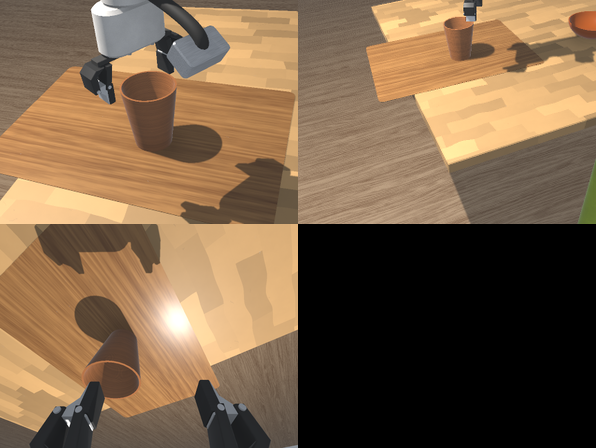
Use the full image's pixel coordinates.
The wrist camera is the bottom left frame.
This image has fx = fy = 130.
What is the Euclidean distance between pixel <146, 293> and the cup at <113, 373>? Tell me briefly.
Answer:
16.2 centimeters
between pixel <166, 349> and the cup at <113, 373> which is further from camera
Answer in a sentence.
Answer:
Pixel <166, 349> is further away.
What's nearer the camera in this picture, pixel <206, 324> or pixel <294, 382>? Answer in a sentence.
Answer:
Pixel <206, 324> is nearer the lens.
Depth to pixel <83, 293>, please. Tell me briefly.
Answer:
Depth: 23.2 centimeters.
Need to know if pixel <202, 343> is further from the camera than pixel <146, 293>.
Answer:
Yes
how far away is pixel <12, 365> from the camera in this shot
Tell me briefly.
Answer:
32.6 centimeters, roughly.
